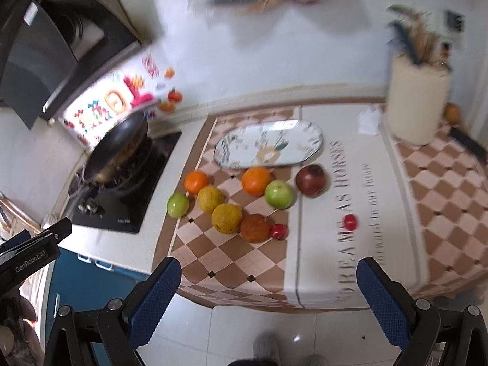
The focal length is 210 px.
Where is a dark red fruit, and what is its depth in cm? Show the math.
Location: (311, 180)
Edges: (298, 190), (325, 171)
Span in the image = sqrt((325 - 298)^2 + (190 - 171)^2) = 33 px
Real span: about 6.5 cm
Depth = focal length * real span / span in the image = 210 * 6.5 / 33 = 41.4 cm
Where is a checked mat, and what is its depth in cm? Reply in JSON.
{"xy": [231, 260], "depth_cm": 40.1}
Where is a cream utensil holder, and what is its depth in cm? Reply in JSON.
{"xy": [419, 106], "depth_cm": 35.4}
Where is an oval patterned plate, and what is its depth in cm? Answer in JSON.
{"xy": [270, 143], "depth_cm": 54.3}
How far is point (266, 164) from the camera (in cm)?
50.3
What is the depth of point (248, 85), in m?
0.617
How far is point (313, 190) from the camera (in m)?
0.407
